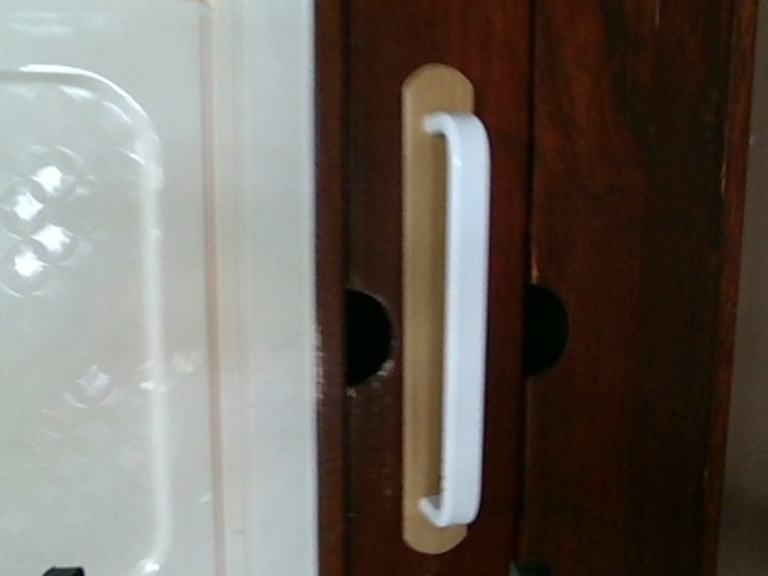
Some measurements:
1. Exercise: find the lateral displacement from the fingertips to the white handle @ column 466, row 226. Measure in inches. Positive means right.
+2.3
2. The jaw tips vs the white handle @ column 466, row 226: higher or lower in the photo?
lower
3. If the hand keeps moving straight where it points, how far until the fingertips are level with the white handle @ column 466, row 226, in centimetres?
11.8
